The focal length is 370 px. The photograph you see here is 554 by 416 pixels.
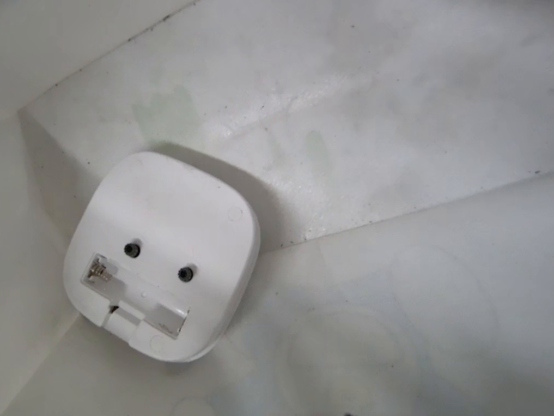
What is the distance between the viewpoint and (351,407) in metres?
0.20

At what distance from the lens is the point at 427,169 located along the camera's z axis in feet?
0.65

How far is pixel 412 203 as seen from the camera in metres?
0.20

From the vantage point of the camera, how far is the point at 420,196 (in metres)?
0.20

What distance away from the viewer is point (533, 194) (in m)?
0.20
